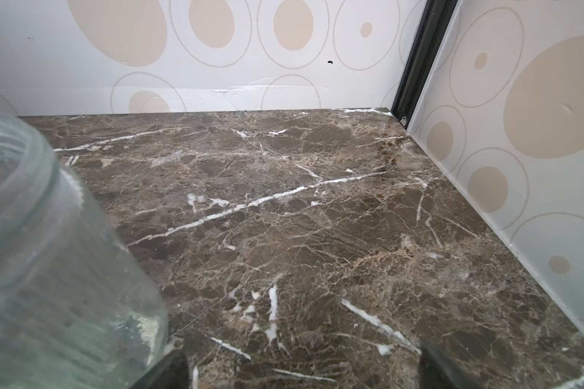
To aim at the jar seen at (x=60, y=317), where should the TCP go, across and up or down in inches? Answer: Left 2.9 in / up 1.2 in
